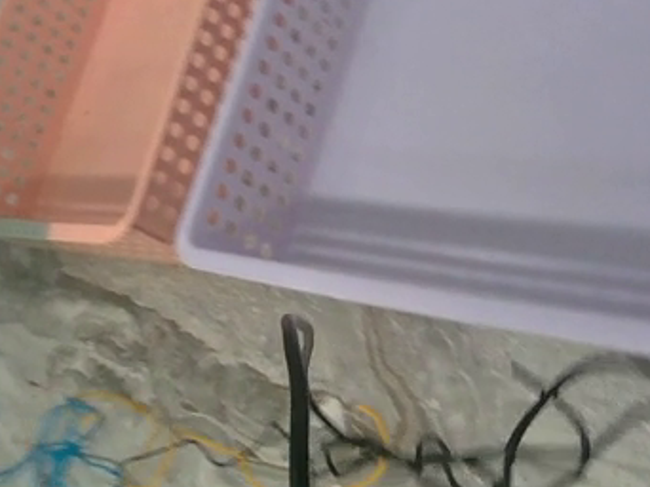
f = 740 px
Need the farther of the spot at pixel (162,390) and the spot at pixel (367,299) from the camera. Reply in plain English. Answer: Of the spot at pixel (162,390) and the spot at pixel (367,299), the more distant from the viewpoint is the spot at pixel (162,390).
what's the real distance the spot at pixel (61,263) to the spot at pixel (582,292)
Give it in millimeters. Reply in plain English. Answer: A string stretched from the spot at pixel (61,263) to the spot at pixel (582,292) would measure 362 mm.
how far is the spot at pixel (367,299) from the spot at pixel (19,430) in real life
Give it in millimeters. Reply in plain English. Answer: The straight-line distance between the spot at pixel (19,430) and the spot at pixel (367,299) is 311 mm.
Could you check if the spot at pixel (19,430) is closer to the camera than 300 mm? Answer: no
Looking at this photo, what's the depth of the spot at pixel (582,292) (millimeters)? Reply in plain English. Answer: The estimated depth of the spot at pixel (582,292) from the camera is 342 mm.
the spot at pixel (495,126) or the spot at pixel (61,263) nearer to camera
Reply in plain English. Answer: Between the spot at pixel (495,126) and the spot at pixel (61,263), the lens is nearest to the spot at pixel (495,126).
